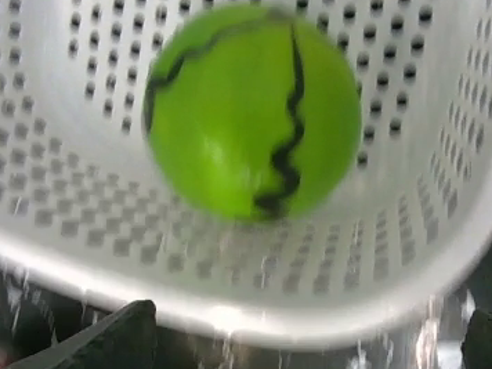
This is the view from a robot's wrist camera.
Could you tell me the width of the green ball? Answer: ~3.0 inches
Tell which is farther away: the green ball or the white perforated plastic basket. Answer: the white perforated plastic basket
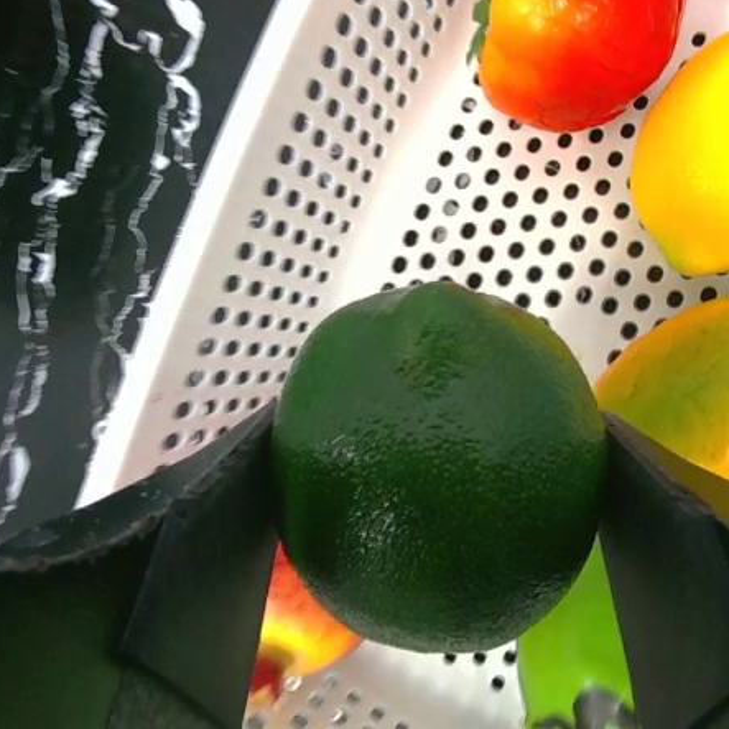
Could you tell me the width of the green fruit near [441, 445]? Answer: ~2.4 inches
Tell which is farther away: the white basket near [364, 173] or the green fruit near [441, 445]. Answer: the white basket
